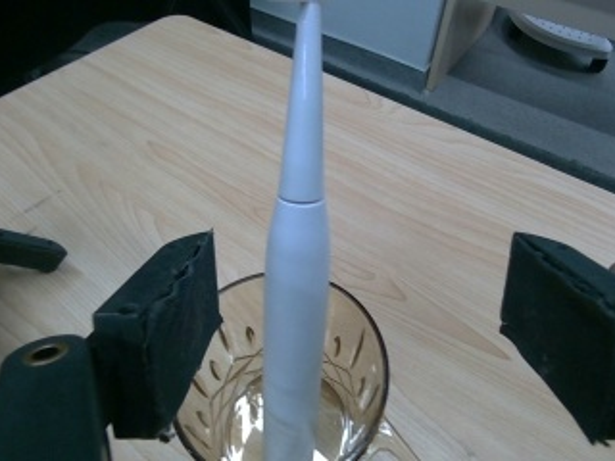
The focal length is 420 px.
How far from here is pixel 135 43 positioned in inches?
18.37

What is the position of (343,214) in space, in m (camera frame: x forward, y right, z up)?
(0.318, 0.027, 0.012)

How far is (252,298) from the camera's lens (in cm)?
17.3

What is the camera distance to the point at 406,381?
0.793 feet

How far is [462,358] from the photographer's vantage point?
249 mm

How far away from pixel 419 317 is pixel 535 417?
0.083 m

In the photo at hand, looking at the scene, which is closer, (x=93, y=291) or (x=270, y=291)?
(x=270, y=291)

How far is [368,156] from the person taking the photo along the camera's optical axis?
357 mm

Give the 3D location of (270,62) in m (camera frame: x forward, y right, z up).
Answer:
(0.445, -0.039, 0.179)

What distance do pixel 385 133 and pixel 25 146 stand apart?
0.310 metres

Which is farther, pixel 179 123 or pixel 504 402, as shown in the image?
pixel 179 123

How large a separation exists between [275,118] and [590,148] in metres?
1.236

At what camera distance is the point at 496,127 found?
1288 millimetres

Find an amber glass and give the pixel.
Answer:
(354, 371)

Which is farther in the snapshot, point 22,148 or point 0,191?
point 22,148

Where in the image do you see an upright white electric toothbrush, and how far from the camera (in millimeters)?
(298, 239), 136 millimeters

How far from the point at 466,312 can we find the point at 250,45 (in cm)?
36.7

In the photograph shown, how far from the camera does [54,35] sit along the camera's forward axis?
1.288m

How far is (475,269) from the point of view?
288mm
